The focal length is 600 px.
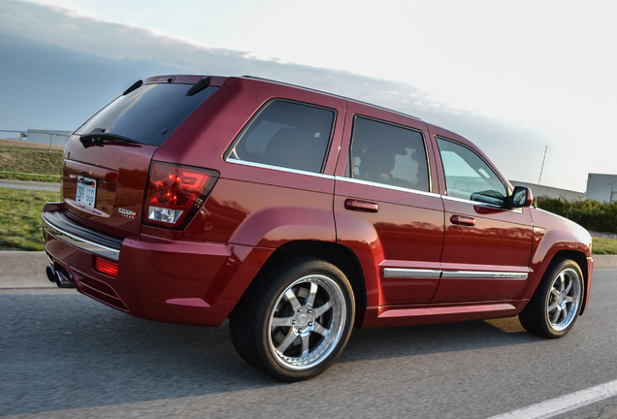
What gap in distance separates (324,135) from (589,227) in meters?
24.0

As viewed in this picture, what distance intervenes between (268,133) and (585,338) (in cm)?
403

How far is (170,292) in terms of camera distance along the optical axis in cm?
338

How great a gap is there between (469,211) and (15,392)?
3.39 metres

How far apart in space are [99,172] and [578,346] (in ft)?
14.5

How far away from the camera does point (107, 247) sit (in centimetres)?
348

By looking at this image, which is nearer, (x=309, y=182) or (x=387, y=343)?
(x=309, y=182)

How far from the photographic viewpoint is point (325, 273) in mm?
3822

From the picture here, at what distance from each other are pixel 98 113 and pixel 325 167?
1784mm

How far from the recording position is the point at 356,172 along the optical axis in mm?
4121

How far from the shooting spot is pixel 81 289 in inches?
148

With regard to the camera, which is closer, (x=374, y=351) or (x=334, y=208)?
(x=334, y=208)

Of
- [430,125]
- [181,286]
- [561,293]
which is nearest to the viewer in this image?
[181,286]

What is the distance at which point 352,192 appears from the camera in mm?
3998

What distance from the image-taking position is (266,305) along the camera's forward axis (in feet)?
11.8

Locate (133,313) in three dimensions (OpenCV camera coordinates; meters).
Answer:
(-1.00, 0.60, 3.44)

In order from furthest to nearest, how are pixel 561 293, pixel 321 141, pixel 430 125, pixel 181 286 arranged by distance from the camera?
pixel 561 293, pixel 430 125, pixel 321 141, pixel 181 286

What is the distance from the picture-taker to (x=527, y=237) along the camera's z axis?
5305mm

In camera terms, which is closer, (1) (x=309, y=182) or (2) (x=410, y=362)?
(1) (x=309, y=182)

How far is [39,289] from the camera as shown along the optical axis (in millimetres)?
5617

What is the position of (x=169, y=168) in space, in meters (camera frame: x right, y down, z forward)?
(-0.78, -0.23, 3.35)

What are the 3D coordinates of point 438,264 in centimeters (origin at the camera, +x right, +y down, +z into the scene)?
(99, 42, 456)

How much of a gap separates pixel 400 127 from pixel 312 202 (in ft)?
3.89
